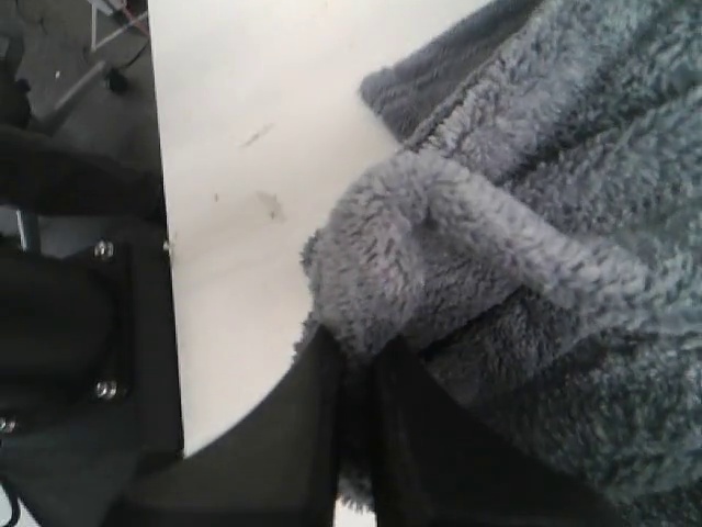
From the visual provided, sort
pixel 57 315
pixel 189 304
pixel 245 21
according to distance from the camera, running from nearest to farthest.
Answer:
1. pixel 57 315
2. pixel 189 304
3. pixel 245 21

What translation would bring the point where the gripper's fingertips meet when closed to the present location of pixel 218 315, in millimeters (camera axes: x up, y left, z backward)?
(-2, 64, -139)

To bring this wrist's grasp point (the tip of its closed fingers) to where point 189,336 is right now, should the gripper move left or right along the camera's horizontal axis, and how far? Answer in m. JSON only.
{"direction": "left", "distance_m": 0.080}

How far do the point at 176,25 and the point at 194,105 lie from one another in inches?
2.61

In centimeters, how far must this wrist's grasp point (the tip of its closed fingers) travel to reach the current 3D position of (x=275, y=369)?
12.3

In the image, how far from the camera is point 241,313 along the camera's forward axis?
9.96 inches

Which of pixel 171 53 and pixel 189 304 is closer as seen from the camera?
pixel 189 304

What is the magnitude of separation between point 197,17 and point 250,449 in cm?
31.9

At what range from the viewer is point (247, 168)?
277 mm

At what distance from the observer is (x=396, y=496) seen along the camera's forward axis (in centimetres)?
5.5

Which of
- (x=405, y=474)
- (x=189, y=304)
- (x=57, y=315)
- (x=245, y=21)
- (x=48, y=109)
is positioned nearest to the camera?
(x=405, y=474)

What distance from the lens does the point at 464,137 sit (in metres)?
0.157

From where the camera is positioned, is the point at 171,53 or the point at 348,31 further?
the point at 171,53

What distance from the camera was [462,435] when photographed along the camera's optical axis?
7.3 centimetres

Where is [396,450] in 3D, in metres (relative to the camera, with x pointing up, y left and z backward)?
(-0.027, -0.006, -0.069)

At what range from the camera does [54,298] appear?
0.778 feet

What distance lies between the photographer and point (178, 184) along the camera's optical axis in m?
0.296

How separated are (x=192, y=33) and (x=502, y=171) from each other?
0.244 meters

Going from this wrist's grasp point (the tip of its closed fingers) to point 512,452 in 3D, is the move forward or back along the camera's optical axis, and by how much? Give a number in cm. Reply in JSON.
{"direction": "back", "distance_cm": 5.2}

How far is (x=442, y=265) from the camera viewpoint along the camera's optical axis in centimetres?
13.8

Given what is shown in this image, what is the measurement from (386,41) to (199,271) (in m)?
0.146

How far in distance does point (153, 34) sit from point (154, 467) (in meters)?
0.256

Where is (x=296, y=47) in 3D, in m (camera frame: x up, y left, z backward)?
(0.102, 0.028, -0.287)

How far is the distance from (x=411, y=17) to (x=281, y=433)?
232 mm

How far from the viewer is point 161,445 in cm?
24.5

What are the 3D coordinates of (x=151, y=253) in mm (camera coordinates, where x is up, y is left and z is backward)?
(-6, 101, -277)

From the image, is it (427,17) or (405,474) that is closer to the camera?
(405,474)
